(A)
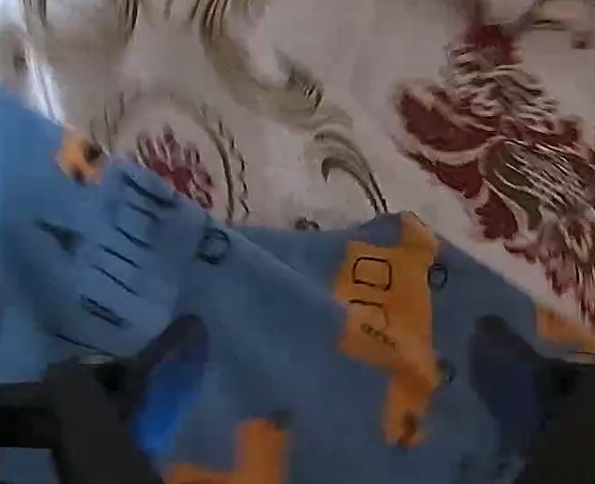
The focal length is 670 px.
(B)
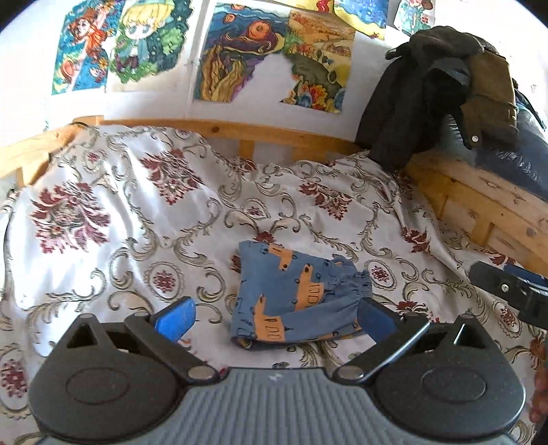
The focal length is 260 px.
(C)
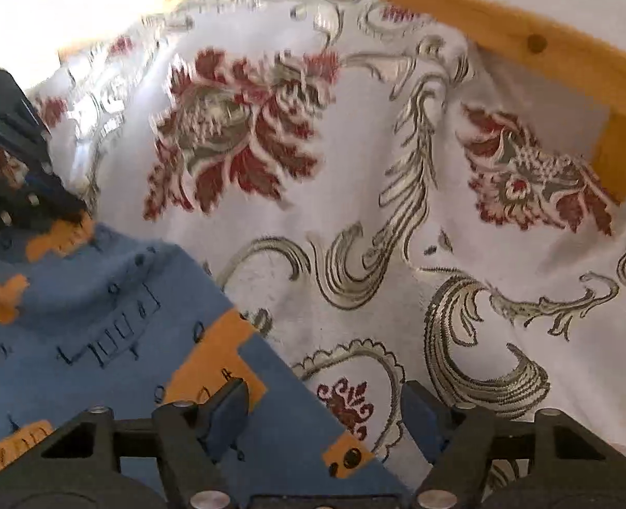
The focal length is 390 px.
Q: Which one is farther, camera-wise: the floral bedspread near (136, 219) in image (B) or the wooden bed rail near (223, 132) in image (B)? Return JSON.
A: {"estimate": "wooden bed rail"}
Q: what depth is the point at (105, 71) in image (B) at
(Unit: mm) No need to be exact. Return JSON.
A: {"estimate_mm": 553}
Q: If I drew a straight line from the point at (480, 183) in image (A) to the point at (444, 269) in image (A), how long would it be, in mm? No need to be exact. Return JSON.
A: {"estimate_mm": 78}
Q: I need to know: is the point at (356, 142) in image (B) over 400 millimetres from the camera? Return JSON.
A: {"estimate": true}
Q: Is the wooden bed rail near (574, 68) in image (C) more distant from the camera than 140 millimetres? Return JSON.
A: {"estimate": true}
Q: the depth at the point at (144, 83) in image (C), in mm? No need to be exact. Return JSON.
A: {"estimate_mm": 276}
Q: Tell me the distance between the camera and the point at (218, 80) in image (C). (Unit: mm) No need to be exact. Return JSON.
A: {"estimate_mm": 265}
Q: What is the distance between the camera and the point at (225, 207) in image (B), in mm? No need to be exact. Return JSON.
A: {"estimate_mm": 507}
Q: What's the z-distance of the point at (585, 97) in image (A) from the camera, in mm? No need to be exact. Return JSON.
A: {"estimate_mm": 386}
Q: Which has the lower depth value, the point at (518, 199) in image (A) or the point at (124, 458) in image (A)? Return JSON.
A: {"estimate": "point at (124, 458) in image (A)"}
